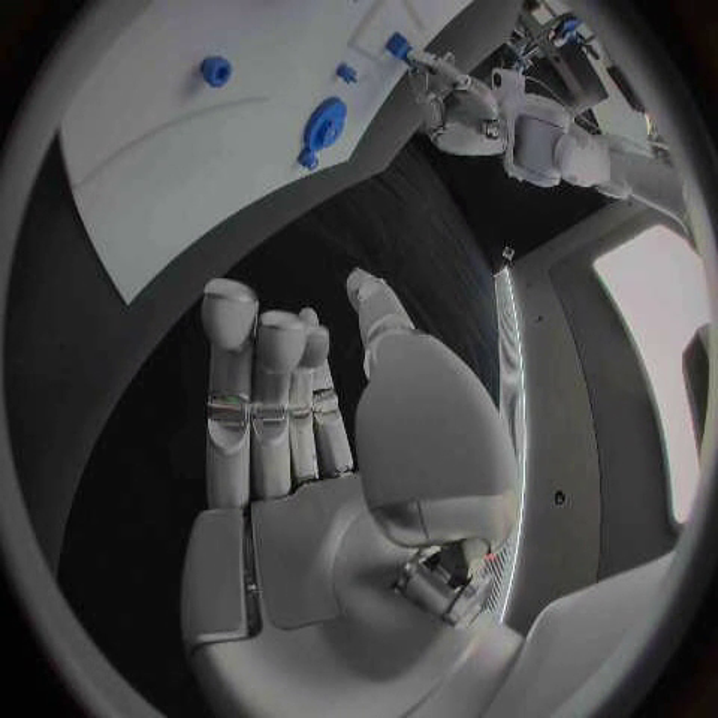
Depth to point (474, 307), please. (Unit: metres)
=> ~1.38 m
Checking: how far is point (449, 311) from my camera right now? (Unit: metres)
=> ~1.09 m
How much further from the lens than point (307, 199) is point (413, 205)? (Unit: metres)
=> ~0.93 m
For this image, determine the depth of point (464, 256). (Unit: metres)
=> ~1.61 m
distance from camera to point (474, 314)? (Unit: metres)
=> ~1.35 m
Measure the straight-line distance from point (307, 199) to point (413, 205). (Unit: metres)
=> ~1.25 m
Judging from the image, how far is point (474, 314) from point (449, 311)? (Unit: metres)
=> ~0.43 m
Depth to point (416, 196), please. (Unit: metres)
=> ~1.37 m
